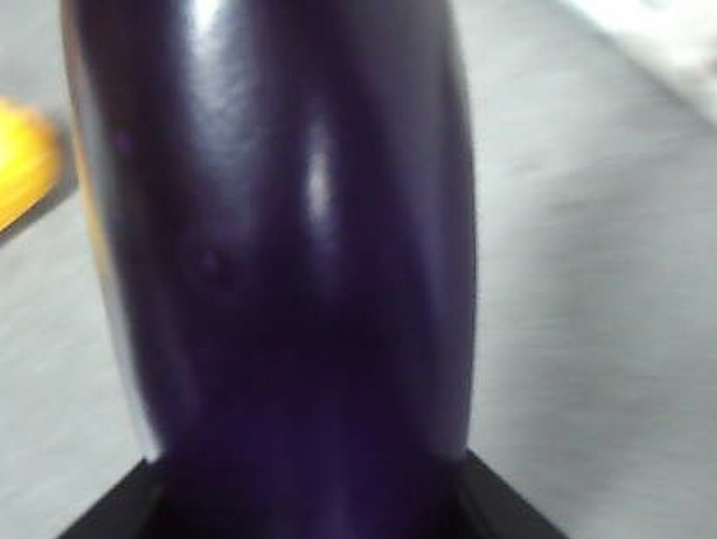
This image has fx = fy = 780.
Checking: how far is the surface at (169, 372) from my camera right now, in centimeters? A rough figure will do. Number only.
8
In this picture, how far from the camera is the glossy dark purple eggplant at (273, 209), in centimeters? A rough figure will do. Number only.
7
